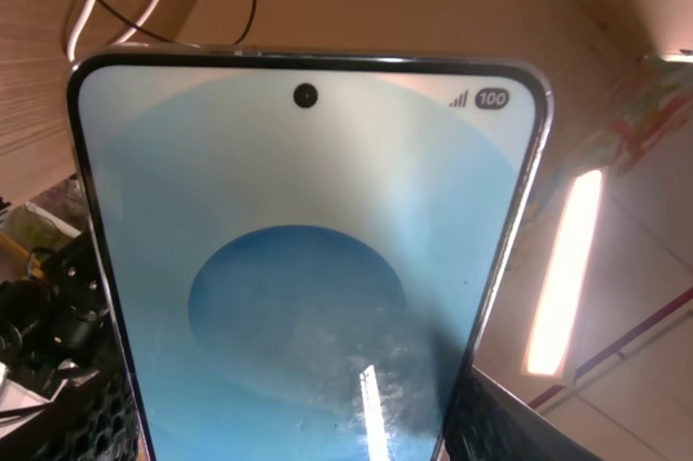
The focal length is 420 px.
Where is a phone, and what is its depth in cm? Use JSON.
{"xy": [307, 180], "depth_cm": 6.5}
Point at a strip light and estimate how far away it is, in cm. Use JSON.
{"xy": [575, 230], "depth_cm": 192.8}
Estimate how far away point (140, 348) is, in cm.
8.0
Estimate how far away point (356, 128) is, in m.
0.061
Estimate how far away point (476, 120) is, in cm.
6.0
